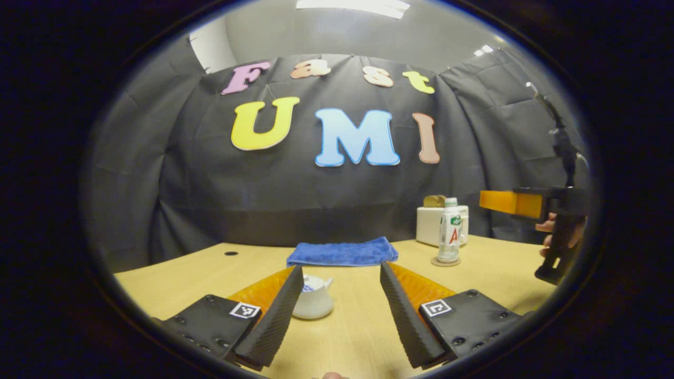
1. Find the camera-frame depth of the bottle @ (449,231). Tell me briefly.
14.9 in.
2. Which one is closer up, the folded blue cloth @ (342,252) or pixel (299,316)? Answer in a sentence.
It's pixel (299,316).
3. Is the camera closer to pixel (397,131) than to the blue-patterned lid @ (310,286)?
No.
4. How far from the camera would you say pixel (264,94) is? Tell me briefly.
Roughly 27.9 in from the viewpoint.
